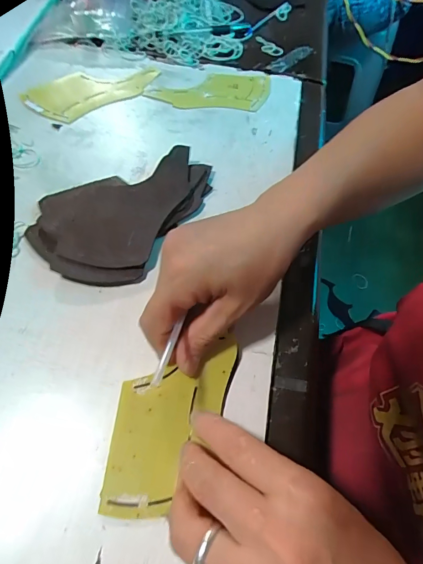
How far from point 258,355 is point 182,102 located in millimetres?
311

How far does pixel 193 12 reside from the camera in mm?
506

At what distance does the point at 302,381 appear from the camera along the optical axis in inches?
10.20

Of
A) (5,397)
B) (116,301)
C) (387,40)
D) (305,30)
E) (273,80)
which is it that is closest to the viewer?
(5,397)

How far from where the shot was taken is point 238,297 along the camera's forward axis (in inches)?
8.53

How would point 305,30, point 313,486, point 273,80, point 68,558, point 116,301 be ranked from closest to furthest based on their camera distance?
point 313,486 < point 68,558 < point 116,301 < point 273,80 < point 305,30

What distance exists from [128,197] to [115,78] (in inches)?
8.32

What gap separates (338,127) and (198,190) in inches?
51.78

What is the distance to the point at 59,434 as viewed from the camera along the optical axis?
233mm

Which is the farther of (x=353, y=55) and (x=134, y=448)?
(x=353, y=55)

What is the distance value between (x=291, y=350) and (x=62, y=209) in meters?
0.231

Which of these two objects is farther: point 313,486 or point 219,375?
point 219,375

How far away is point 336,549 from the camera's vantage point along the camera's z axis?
0.147 m

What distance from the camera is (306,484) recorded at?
16.3cm

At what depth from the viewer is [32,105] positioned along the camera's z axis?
39.2 centimetres

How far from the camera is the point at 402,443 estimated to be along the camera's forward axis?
24.9cm

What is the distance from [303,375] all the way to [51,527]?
0.187m

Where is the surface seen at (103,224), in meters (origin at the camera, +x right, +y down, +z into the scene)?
(-0.093, -0.050, 0.303)

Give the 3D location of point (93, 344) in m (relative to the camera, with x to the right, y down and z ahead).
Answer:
(-0.090, 0.047, 0.266)

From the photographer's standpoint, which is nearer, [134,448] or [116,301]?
[134,448]

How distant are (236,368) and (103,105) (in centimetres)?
33.9

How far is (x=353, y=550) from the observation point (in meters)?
0.149

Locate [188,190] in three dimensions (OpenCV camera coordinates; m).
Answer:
(-0.022, -0.085, 0.324)
